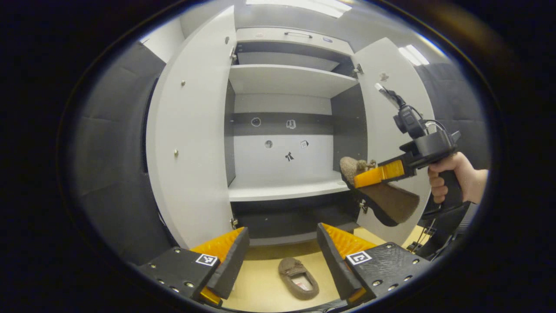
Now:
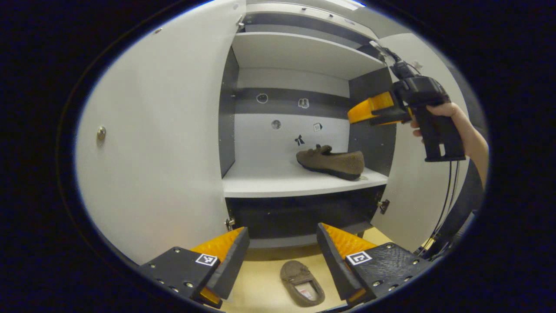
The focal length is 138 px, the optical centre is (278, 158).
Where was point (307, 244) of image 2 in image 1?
[301, 241]
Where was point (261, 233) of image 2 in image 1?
[260, 234]
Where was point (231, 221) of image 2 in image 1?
[234, 221]
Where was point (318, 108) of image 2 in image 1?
[303, 128]
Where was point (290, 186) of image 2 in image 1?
[280, 191]
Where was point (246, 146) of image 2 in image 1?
[245, 162]
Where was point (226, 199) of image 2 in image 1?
[231, 203]
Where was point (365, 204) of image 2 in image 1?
[349, 205]
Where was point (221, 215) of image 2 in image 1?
[227, 216]
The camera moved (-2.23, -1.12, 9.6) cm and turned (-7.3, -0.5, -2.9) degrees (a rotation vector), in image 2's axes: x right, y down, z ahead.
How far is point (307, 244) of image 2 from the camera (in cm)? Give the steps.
Match in image 1: (301, 241)
Lens distortion: too large to triangulate
Depth by eye ~ 31.6 cm
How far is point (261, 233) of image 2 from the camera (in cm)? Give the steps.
Match in image 1: (260, 234)
Lens distortion: too large to triangulate
Depth by eye ~ 36.4 cm
